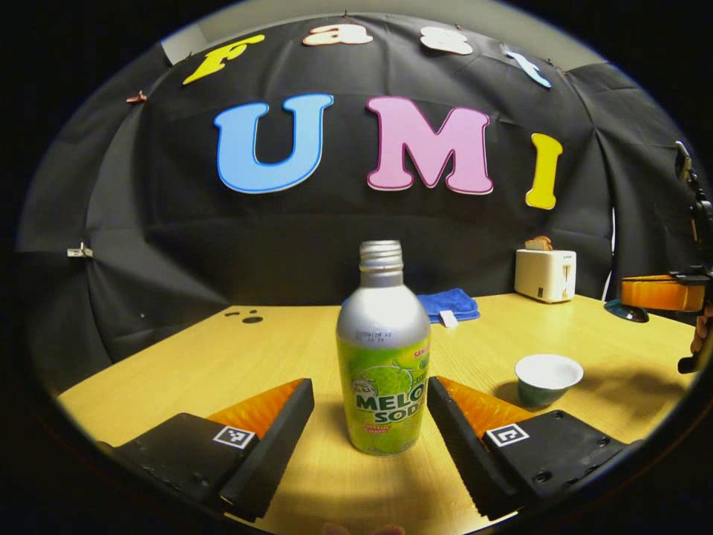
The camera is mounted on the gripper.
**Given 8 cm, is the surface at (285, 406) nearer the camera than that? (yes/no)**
no

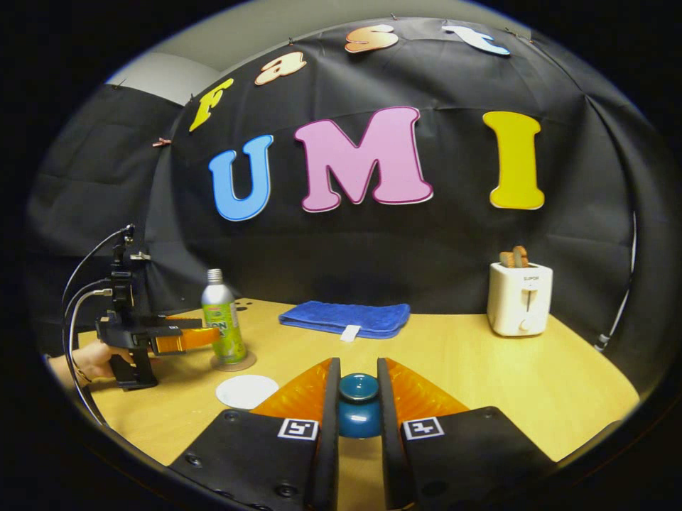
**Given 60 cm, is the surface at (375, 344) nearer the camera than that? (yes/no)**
yes

